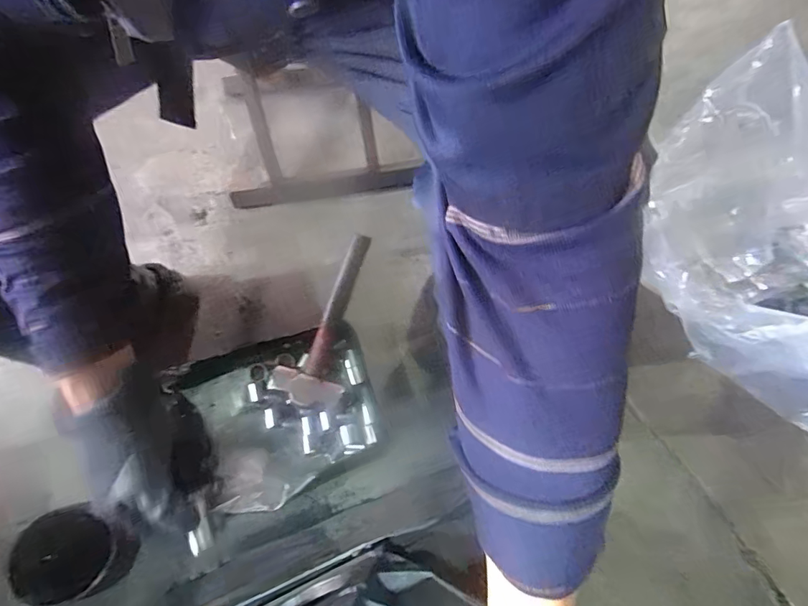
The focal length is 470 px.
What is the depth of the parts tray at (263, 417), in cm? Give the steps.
Opposite edges: (173, 387), (355, 332)
True size ~ 27.2 cm
Size in pixels = sqrt((355 - 173)**2 + (387 - 332)**2) = 190 px
Distance from the camera = focal length * true size / size in pixels = 470 * 27.2 / 190 = 67.3 cm
